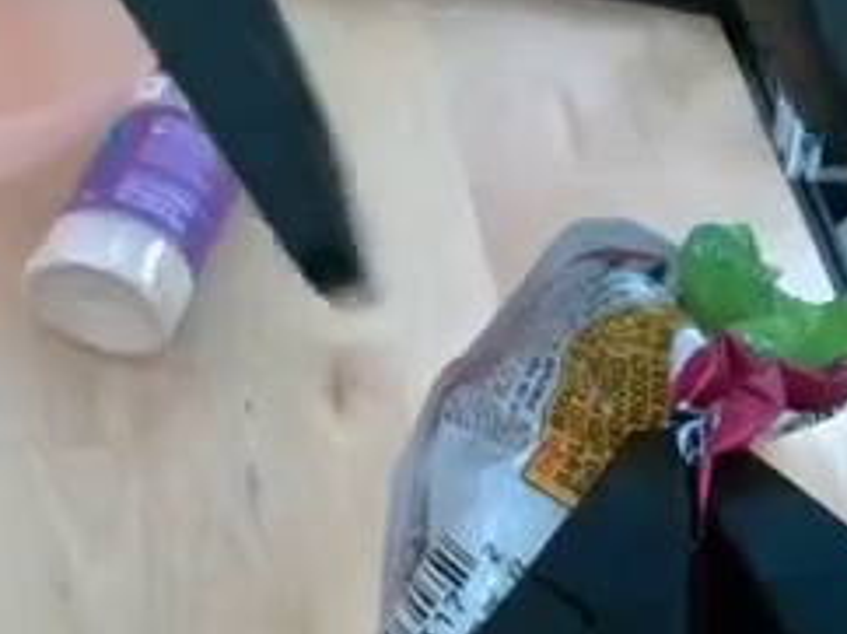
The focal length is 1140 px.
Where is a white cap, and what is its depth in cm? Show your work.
Position in the image: (106, 274)
Edges: (40, 247), (181, 318)
Size in pixels = √((181 − 40)² + (318 − 247)²) = 158 px
Physical size ≈ 4.5 cm
Distance = focal length × physical size / size in pixels = 1140 × 4.5 / 158 = 32.5 cm
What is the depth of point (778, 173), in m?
0.582
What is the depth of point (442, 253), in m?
0.448
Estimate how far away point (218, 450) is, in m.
0.361
